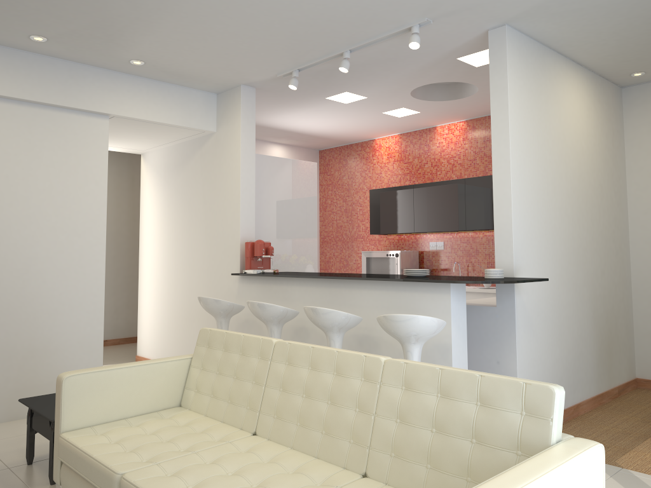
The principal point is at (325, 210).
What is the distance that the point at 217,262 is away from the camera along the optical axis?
6105 mm

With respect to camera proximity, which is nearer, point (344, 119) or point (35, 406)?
point (35, 406)

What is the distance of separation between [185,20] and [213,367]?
2617 millimetres

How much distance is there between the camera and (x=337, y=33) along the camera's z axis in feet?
15.1

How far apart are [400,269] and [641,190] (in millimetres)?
3047

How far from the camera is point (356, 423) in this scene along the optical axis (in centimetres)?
251

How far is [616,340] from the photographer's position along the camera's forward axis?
219 inches

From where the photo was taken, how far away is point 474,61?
17.4ft

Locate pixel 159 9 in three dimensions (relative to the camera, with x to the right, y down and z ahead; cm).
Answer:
(-122, -148, 414)

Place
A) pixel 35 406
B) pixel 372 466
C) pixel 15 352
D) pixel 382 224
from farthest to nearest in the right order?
pixel 382 224
pixel 15 352
pixel 35 406
pixel 372 466

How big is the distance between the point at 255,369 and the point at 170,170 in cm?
437

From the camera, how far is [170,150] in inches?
276

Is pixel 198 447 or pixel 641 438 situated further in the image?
pixel 641 438

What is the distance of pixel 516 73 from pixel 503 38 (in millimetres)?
293

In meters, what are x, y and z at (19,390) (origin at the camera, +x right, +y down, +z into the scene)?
(-2.62, 1.54, 4.82)

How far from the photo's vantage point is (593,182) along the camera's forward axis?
542 cm

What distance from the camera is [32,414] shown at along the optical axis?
3.78m

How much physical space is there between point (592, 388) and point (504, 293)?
1.65 m

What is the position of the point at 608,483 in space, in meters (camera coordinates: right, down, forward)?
(1.71, 1.65, 3.40)

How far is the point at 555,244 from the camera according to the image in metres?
4.77

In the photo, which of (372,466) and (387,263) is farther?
(387,263)

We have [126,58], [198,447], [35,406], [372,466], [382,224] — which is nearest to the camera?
[372,466]

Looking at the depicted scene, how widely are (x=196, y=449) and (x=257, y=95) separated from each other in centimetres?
438
